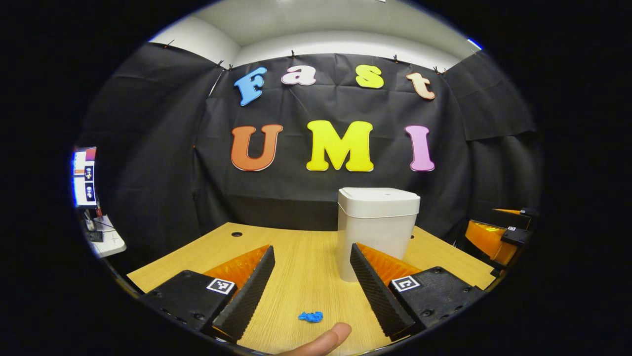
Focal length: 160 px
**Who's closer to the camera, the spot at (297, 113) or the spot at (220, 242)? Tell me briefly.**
The closer one is the spot at (220, 242).

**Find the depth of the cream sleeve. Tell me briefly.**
I can't tell, because I don't see any cream sleeve.

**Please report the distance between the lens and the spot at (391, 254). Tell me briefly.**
The spot at (391, 254) sits about 32.2 cm away.

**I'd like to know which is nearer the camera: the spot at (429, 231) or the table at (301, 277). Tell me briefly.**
The table at (301, 277) is closer.

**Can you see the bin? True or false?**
True.

